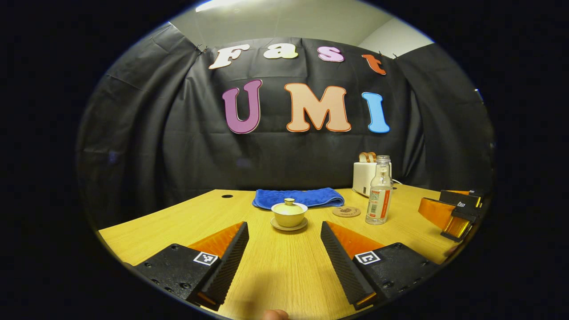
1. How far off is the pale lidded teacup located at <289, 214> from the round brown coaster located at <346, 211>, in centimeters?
19.7 cm
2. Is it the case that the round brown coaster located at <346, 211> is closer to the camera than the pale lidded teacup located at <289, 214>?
no
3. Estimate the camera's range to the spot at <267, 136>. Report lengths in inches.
27.7 in
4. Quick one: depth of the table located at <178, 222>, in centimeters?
27.1 cm
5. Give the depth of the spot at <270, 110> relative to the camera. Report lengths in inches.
27.1 in
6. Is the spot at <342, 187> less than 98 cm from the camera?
yes
